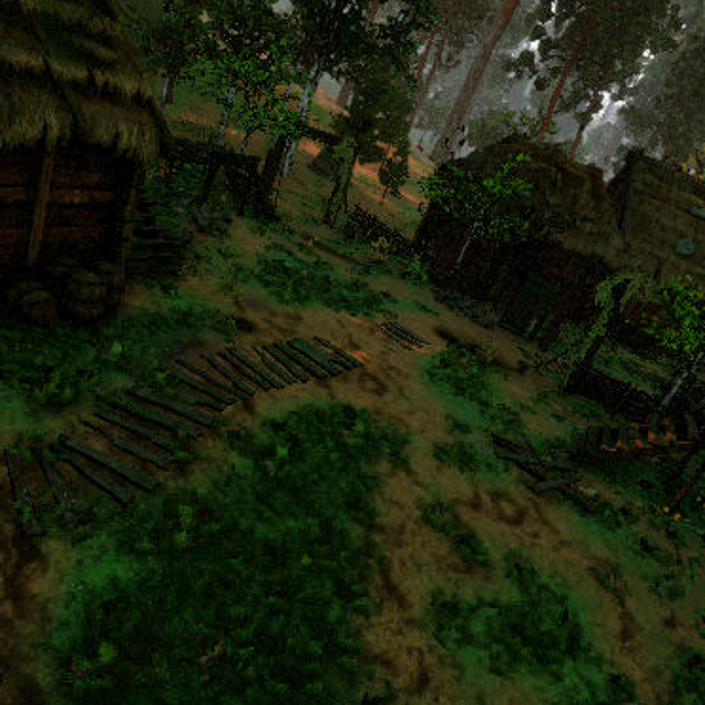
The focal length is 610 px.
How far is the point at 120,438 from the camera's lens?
8.97 metres

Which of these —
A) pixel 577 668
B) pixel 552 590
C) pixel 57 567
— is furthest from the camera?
pixel 552 590

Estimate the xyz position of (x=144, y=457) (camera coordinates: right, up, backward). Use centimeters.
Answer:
(-297, -154, -878)

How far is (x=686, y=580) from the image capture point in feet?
37.4

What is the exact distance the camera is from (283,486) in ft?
30.7

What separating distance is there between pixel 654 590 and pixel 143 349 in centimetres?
1060

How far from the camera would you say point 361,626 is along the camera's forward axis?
779cm

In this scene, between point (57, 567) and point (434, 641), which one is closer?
point (57, 567)

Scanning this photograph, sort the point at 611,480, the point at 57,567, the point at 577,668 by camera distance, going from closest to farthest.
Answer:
1. the point at 57,567
2. the point at 577,668
3. the point at 611,480

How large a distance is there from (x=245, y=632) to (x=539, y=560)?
571cm

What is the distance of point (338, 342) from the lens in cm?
1512

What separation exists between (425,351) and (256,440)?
7600 mm

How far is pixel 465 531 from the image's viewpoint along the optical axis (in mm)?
10259

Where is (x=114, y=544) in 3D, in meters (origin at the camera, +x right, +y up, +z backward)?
(-2.85, -2.33, -7.32)

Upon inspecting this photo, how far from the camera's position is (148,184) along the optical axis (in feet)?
63.4

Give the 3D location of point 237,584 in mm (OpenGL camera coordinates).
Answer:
(-1440, -2955, -7602)

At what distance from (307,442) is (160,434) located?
2545 millimetres

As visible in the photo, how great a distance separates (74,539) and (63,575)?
459mm

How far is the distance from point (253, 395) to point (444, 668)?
5.92m

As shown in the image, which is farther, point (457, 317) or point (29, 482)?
point (457, 317)

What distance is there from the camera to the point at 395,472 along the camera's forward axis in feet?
35.8

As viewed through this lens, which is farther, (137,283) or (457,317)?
(457,317)

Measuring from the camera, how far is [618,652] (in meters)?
9.39
